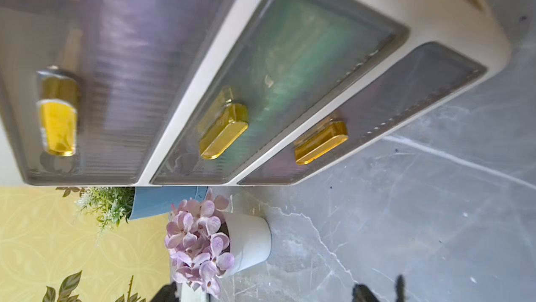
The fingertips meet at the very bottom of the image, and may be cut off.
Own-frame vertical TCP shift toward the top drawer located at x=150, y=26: up
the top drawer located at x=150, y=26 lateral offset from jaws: 36 mm left
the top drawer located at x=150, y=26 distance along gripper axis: 36 mm
